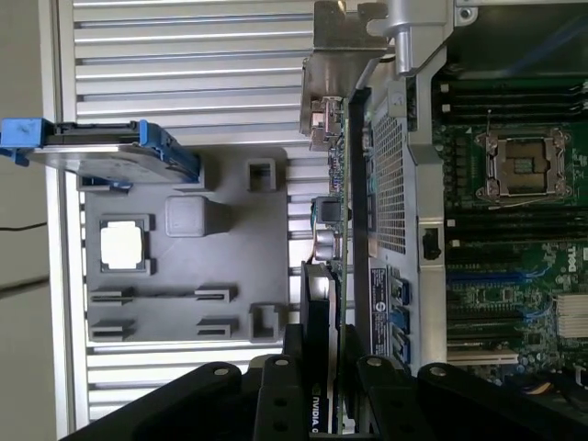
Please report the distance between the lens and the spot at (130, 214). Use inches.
15.2
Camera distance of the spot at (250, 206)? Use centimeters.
39.0
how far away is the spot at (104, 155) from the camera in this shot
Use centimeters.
25.3
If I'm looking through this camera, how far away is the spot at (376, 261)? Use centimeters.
37.6
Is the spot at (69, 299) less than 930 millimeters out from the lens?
Yes
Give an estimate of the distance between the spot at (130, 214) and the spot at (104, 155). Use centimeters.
14.3
